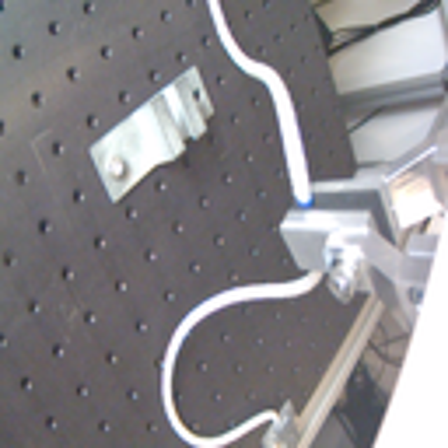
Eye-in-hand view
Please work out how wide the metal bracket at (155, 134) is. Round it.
The metal bracket at (155, 134): about 3 cm.

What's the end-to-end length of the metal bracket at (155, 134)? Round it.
Around 9 cm long.

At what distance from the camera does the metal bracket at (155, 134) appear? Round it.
Close to 22 cm.

